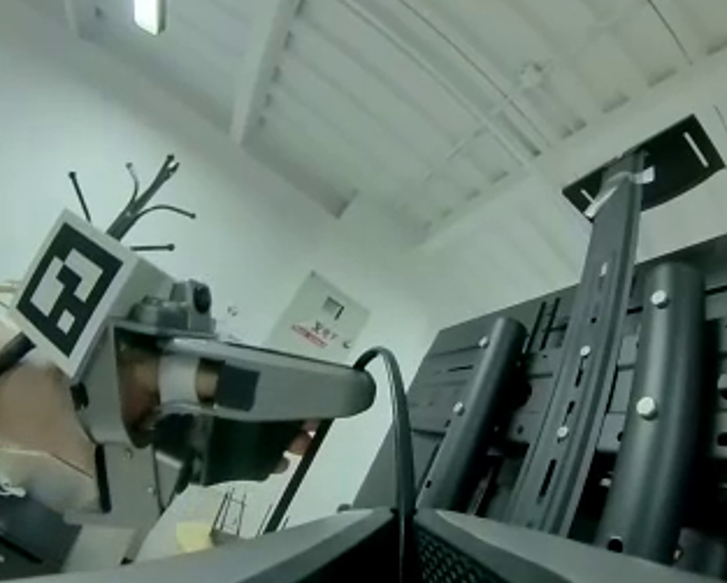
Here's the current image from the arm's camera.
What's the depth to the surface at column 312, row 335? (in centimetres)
~209.4 cm
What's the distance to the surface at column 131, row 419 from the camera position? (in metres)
~0.144 m
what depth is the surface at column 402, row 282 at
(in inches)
~97.0 in
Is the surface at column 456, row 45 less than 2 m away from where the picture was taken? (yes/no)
yes
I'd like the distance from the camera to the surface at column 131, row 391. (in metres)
~0.147 m
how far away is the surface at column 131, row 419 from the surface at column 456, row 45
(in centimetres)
~183.2 cm
